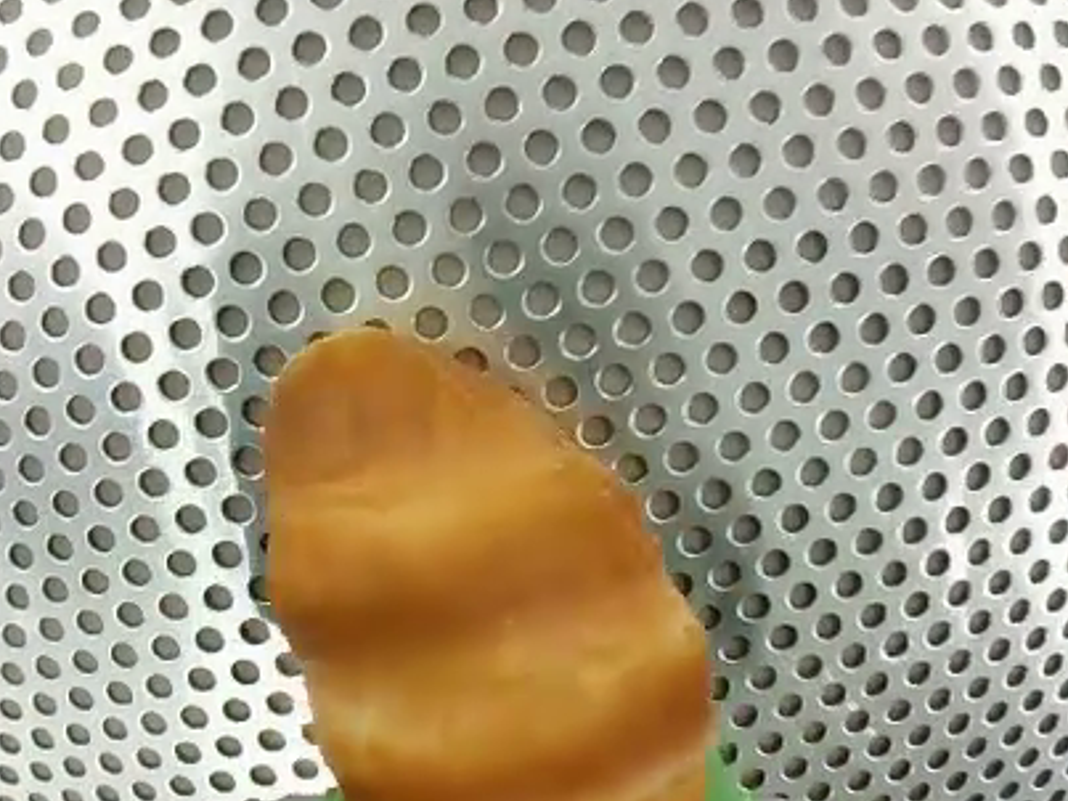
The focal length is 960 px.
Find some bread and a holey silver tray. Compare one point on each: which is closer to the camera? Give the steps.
Bread: at (486, 621), depth ≈ 9.5 cm
Holey silver tray: at (814, 144), depth ≈ 13.0 cm
Compare the depths: 9.5 < 13.0
Closer: bread
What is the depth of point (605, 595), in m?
0.099
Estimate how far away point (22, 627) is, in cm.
14.8
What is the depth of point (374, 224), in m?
0.131
